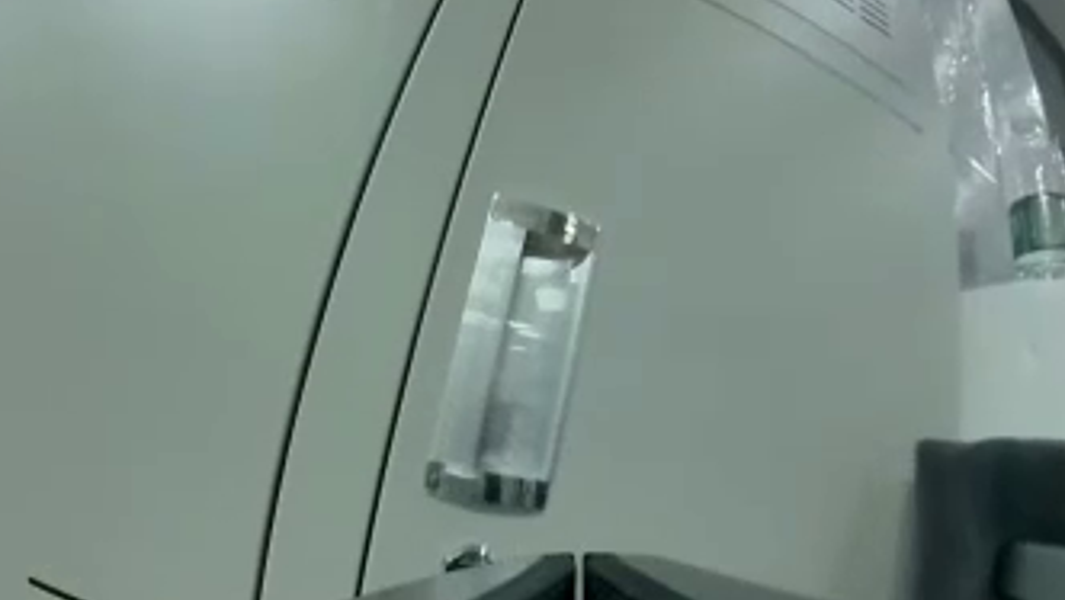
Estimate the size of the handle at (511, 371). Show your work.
Physical size: about 10.7 cm
Opposite edges: (484, 503), (546, 208)
Size in the image = sqrt((546 - 484)^2 + (503 - 208)^2) = 301 px
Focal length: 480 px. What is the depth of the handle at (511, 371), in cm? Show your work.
Distance from the camera = focal length * physical size / size in the image = 480 * 10.7 / 301 = 17.1 cm
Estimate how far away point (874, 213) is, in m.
0.24
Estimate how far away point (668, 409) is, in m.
0.18
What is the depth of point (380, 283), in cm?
15.5
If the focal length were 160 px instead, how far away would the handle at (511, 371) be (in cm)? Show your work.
Distance from the camera = focal length * physical size / size in the image = 160 * 10.7 / 301 = 5.7 cm
